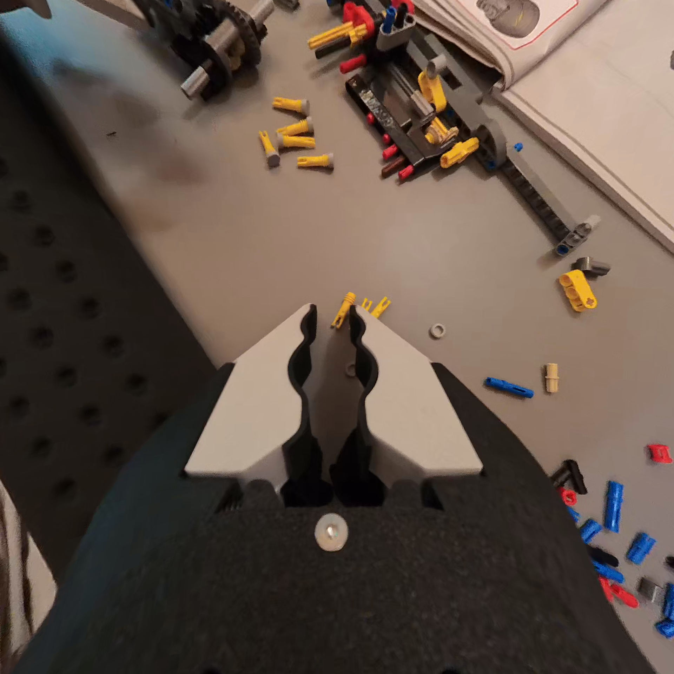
From the lens, the point at (x=644, y=326) is about 0.16 m away.
Of the point at (x=85, y=223) and the point at (x=524, y=18), the one farther from the camera is the point at (x=524, y=18).
Of the point at (x=547, y=627) and the point at (x=70, y=473), the shallower in depth is the point at (x=547, y=627).
The extra depth of the point at (x=542, y=260) over the point at (x=30, y=375) is 0.04 m.
